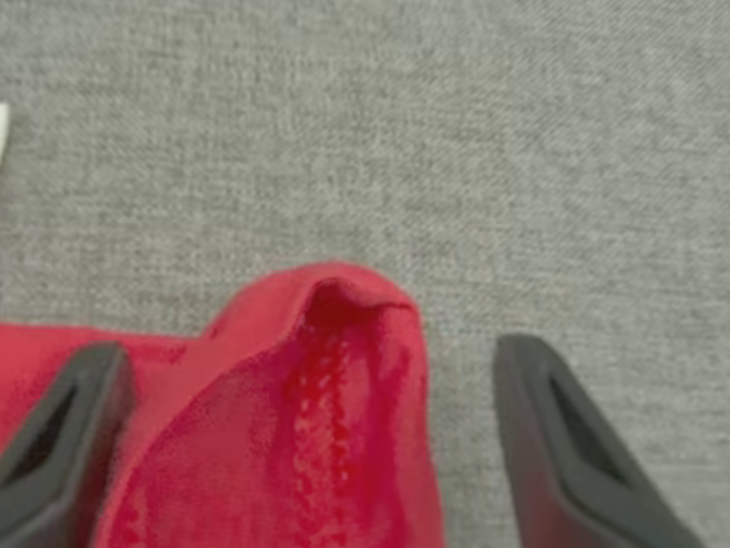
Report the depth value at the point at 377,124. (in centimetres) 13.1 cm or so.
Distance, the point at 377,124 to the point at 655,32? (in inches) About 2.2 in apart.
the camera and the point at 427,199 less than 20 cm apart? yep
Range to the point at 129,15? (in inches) 5.0 in, roughly.
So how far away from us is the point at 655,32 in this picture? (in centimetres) Close to 15.6 cm.
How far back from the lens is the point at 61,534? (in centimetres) 7.7 cm or so.
